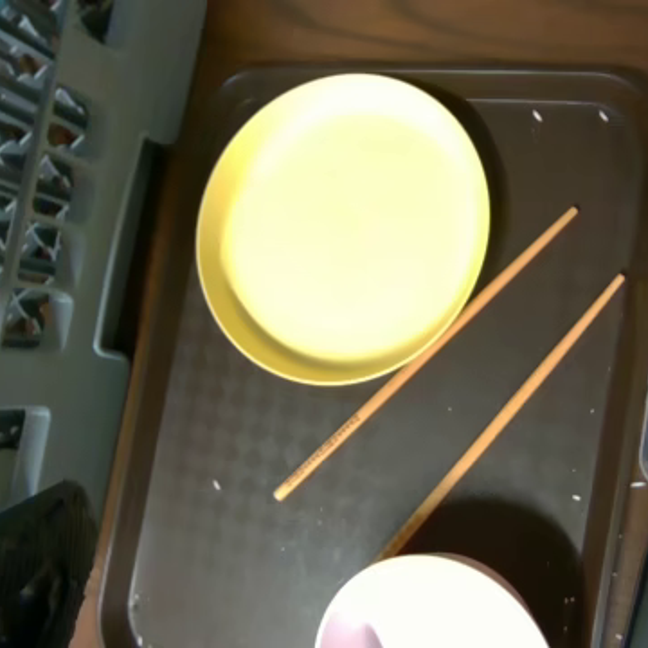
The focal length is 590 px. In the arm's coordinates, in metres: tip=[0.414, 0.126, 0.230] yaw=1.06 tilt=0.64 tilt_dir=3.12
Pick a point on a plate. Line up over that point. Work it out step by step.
Plate: at (341, 234)
Spot straight below the gripper: (520, 440)
Gap right in the image ≈ -0.104 m
Gap up in the image ≈ 0.122 m
Image right, in the arm's axes = (cos(yaw), sin(yaw)) = (cos(1.06), sin(1.06)) = (0.489, 0.872)
Image up, in the arm's axes = (-sin(yaw), cos(yaw)) = (-0.872, 0.489)
Move = gap right · image right + gap up · image up = -0.104 · (0.489, 0.872) + 0.122 · (-0.872, 0.489) = (-0.157, -0.031) m
Target = tip + move = (0.414, 0.126) + (-0.157, -0.031) = (0.257, 0.095) m
Length of the move = √((-0.157)² + (-0.031)²) = 0.160 m
Lined up already (within 0.02 m)? 0.160 ≥ 0.02, so no
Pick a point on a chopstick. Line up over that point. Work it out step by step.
Chopstick: at (553, 231)
Spot straight below the gripper: (520, 440)
Gap right in the image ≈ 0.021 m
Gap up in the image ≈ 0.112 m
Image right, in the arm's axes = (cos(yaw), sin(yaw)) = (cos(1.06), sin(1.06)) = (0.489, 0.872)
Image up, in the arm's axes = (-sin(yaw), cos(yaw)) = (-0.872, 0.489)
Move = gap right · image right + gap up · image up = 0.021 · (0.489, 0.872) + 0.112 · (-0.872, 0.489) = (-0.087, 0.073) m
Target = tip + move = (0.414, 0.126) + (-0.087, 0.073) = (0.327, 0.199) m
Length of the move = √((-0.087)² + 0.073²) = 0.114 m
Lined up already (within 0.02 m)? 0.114 ≥ 0.02, so no
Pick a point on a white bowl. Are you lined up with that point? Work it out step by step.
White bowl: at (434, 602)
Spot straight below the gripper: (520, 440)
Gap right in the image ≈ -0.047 m
Gap up in the image ≈ -0.085 m
Image right, in the arm's axes = (cos(yaw), sin(yaw)) = (cos(1.06), sin(1.06)) = (0.489, 0.872)
Image up, in the arm's axes = (-sin(yaw), cos(yaw)) = (-0.872, 0.489)
Move = gap right · image right + gap up · image up = -0.047 · (0.489, 0.872) + (-0.085) · (-0.872, 0.489) = (0.051, -0.083) m
Target = tip + move = (0.414, 0.126) + (0.051, -0.083) = (0.465, 0.043) m
Length of the move = √(0.051² + (-0.083)²) = 0.097 m
Lined up (within 0.02 m)? 0.097 ≥ 0.02, so no
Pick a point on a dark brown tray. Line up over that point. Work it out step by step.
Dark brown tray: at (233, 560)
Spot straight below the gripper: (520, 440)
Gap right in the image ≈ -0.177 m
Gap up in the image ≈ -0.079 m
Image right, in the arm's axes = (cos(yaw), sin(yaw)) = (cos(1.06), sin(1.06)) = (0.489, 0.872)
Image up, in the arm's axes = (-sin(yaw), cos(yaw)) = (-0.872, 0.489)
Move = gap right · image right + gap up · image up = -0.177 · (0.489, 0.872) + (-0.079) · (-0.872, 0.489) = (-0.018, -0.193) m
Target = tip + move = (0.414, 0.126) + (-0.018, -0.193) = (0.396, -0.067) m
Length of the move = √((-0.018)² + (-0.193)²) = 0.194 m
Lined up already (within 0.02 m)? 0.194 ≥ 0.02, so no
